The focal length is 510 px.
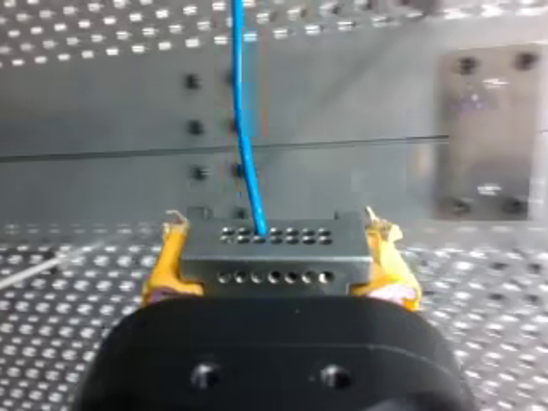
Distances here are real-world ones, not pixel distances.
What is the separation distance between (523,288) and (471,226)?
0.049 metres

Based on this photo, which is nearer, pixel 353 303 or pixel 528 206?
pixel 353 303

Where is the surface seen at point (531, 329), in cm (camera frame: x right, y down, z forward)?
(16.0, 7.7, 31.8)

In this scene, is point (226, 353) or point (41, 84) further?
point (41, 84)

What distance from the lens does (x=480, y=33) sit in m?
0.293

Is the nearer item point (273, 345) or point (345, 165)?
point (273, 345)

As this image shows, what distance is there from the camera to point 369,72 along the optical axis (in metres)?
0.314

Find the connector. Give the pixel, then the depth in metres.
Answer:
[269, 252], 0.116 metres

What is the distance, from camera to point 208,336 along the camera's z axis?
79 millimetres

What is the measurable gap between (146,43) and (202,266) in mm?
275

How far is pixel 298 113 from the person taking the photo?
33.1 centimetres

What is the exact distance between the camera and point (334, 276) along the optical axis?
0.116m

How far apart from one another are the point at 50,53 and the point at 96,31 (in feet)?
0.137

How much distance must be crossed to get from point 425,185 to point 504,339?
0.360 feet

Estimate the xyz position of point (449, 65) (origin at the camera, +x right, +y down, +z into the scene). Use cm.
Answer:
(10.2, -8.1, 30.0)

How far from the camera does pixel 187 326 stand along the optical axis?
0.081 m

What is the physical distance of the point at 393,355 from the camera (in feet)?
0.248

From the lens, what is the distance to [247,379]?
72 mm
